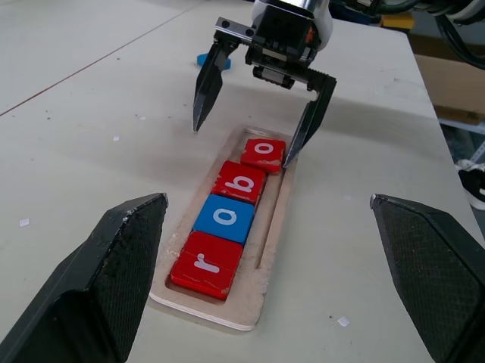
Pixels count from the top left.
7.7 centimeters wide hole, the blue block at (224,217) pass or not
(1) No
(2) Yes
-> 2
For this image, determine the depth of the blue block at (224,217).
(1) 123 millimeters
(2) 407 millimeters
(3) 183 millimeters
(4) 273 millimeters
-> 3
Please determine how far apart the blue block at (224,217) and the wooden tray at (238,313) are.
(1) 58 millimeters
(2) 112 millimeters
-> 1
